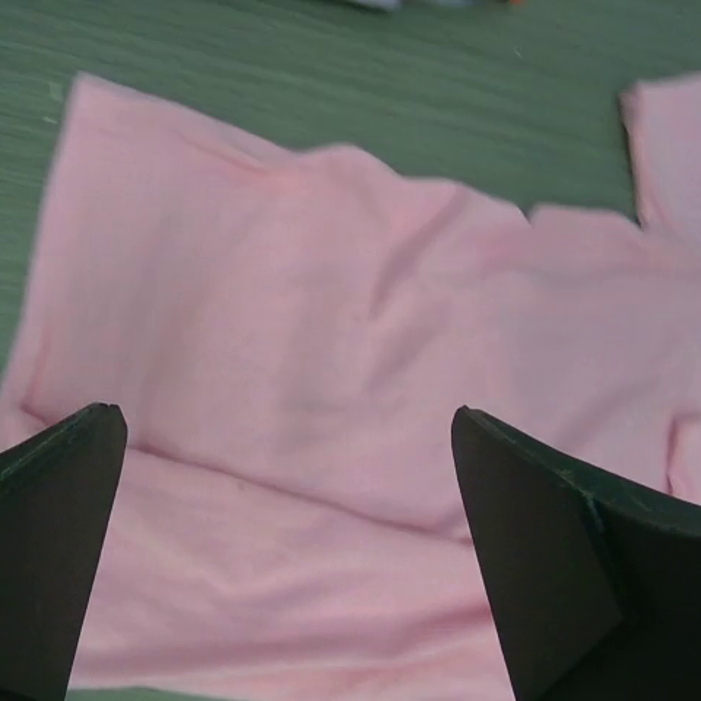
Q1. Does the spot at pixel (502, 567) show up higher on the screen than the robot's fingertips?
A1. no

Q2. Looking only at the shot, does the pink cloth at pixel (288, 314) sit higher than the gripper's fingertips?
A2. yes

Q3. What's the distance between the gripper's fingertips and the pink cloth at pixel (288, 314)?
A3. 19.0 cm

